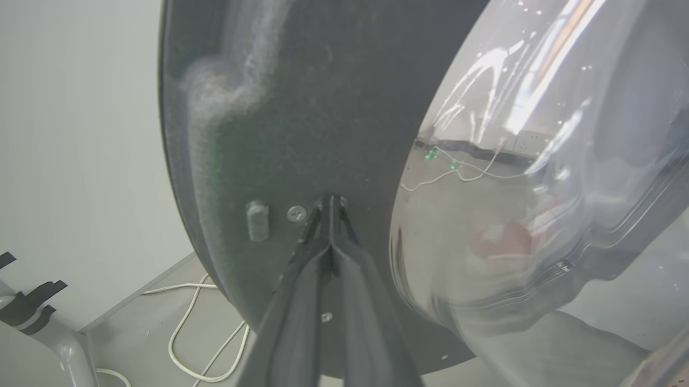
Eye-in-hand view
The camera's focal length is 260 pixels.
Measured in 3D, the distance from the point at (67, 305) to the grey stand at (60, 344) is 7.7 cm.
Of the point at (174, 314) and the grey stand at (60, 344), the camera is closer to the grey stand at (60, 344).
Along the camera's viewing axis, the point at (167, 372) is 56.9 cm out.
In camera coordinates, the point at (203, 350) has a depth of 60.8 cm.
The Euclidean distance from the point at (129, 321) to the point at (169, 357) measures 19.7 cm.
